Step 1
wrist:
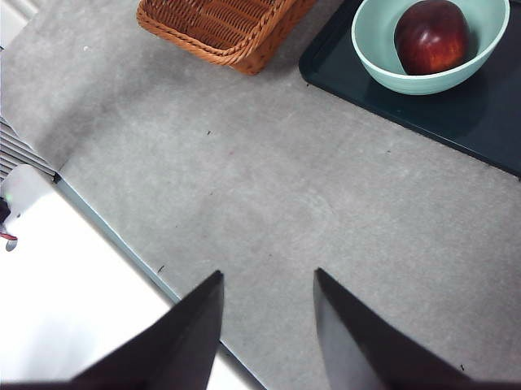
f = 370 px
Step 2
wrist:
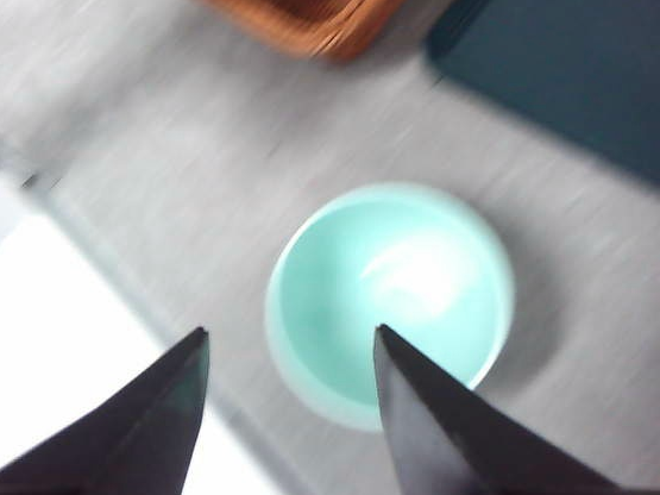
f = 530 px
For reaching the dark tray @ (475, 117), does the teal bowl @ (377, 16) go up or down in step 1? Down
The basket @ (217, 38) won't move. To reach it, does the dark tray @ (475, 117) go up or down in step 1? Up
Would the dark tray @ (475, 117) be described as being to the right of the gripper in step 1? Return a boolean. True
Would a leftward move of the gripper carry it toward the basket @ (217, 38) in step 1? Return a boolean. True
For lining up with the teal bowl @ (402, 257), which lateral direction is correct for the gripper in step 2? Right
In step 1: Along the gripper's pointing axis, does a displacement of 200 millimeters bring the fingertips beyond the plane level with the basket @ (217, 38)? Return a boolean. False
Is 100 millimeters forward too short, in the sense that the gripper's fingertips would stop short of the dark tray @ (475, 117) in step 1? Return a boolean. True
